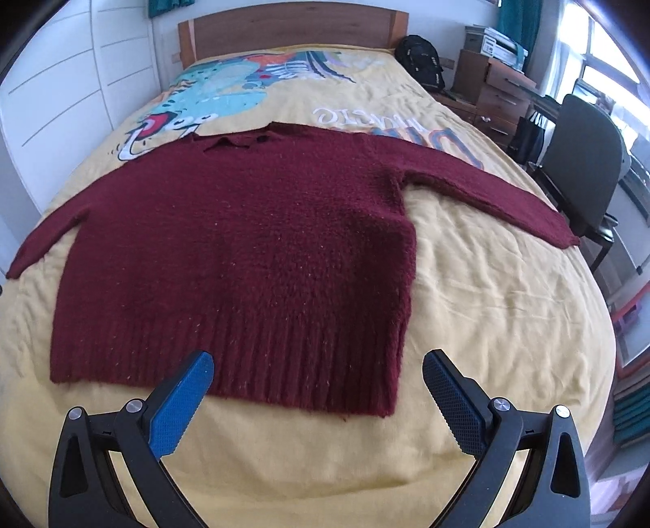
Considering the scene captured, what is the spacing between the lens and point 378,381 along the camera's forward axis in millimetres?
171

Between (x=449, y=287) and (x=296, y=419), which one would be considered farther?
(x=449, y=287)

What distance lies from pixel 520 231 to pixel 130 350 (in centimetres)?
53.0

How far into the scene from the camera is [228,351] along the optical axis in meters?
0.20

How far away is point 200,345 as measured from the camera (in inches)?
7.81

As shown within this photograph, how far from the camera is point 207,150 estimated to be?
0.37m

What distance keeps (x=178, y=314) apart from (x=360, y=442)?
0.20 meters

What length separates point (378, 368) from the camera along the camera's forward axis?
0.585 feet

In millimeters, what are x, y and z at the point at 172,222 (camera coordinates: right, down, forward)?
(-185, -69, 271)

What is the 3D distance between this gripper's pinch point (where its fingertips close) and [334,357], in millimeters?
76

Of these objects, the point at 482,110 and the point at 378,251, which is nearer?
the point at 378,251

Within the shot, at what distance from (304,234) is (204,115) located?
56.5 cm

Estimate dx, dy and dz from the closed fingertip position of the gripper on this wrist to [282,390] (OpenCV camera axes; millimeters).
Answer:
(-30, 52, 53)

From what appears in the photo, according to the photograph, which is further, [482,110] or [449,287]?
[482,110]

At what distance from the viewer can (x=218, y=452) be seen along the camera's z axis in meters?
0.15

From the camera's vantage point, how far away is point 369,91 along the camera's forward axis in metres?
0.70

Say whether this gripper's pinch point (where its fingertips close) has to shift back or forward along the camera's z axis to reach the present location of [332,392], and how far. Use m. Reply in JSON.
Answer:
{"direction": "forward", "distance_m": 0.053}

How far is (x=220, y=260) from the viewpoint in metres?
0.25

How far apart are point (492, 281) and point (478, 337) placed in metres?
0.08

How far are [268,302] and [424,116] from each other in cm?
70.1

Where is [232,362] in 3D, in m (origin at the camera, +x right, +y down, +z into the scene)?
(-0.072, 0.070, 0.190)

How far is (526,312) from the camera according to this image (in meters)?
0.23

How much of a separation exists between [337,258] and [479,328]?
16.8 centimetres

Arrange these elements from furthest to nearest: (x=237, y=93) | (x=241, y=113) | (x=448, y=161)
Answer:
(x=237, y=93), (x=241, y=113), (x=448, y=161)

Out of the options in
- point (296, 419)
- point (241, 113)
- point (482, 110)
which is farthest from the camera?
point (482, 110)

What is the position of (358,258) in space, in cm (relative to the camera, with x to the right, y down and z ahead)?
(3.8, -1.9, 24.7)

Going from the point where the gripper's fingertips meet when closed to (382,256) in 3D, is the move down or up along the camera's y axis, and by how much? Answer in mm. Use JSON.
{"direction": "up", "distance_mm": 57}
